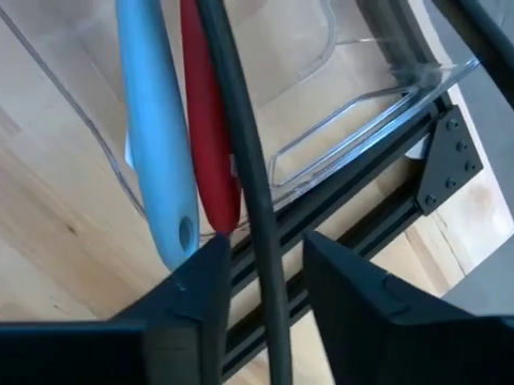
Input: in the photo, does the blue handle at pixel x=154, y=139 have to go down or up to get to the black handle at pixel x=263, y=214?
1. down
2. up
Output: 1
Input: To bring the blue handle at pixel x=154, y=139 to the black handle at pixel x=263, y=214, is the motion to the right or to the left in the image?
1. left
2. right
Output: 2
Input: Quick check: is the red handle at pixel x=208, y=139 to the left of the end effector?
1. Yes
2. No
Output: 1
Input: Measured from the black handle at pixel x=263, y=214, is the red handle at pixel x=208, y=139 up or down in the camera frame?
1. up
2. down
Output: 1
